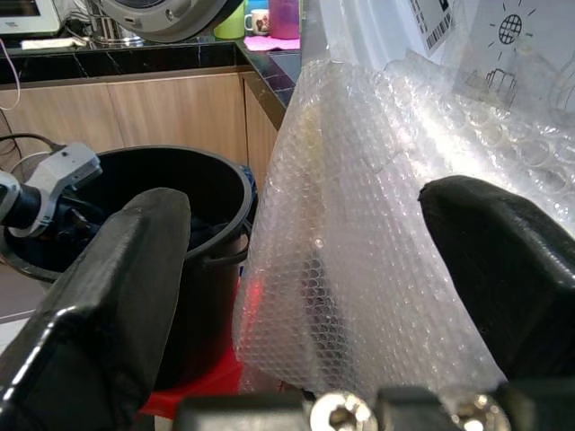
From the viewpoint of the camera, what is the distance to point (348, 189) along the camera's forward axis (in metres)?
0.229

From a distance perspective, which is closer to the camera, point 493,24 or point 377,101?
point 493,24

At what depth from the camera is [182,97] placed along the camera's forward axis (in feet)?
4.028

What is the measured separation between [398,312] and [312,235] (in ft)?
0.415

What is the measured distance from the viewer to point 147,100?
117.1 cm

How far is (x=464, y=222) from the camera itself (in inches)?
3.17

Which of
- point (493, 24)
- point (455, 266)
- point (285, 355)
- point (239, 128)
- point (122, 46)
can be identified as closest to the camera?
point (455, 266)

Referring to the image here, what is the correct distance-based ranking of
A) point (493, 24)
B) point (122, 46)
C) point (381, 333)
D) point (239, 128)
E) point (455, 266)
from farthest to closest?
point (239, 128), point (122, 46), point (381, 333), point (493, 24), point (455, 266)

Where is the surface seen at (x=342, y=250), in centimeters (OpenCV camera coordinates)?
(4.0, 2.8, 24.5)

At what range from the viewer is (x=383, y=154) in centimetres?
19.1

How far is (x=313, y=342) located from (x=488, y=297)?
242 millimetres

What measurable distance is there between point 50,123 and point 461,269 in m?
1.340

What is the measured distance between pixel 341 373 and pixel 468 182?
8.86 inches

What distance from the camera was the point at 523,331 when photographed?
0.213ft

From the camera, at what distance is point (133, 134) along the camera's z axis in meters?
1.224

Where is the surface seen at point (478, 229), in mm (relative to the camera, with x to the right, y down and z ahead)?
(41, 4, 75)

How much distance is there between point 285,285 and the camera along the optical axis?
32.1 centimetres

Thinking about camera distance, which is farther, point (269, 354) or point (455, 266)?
point (269, 354)

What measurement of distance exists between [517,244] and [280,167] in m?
0.261

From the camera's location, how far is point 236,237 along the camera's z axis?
16.00 inches

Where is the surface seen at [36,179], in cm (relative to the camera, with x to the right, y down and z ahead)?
(-27.1, -3.3, 39.6)

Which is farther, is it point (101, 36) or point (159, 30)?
point (101, 36)

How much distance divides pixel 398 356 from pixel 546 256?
136 millimetres
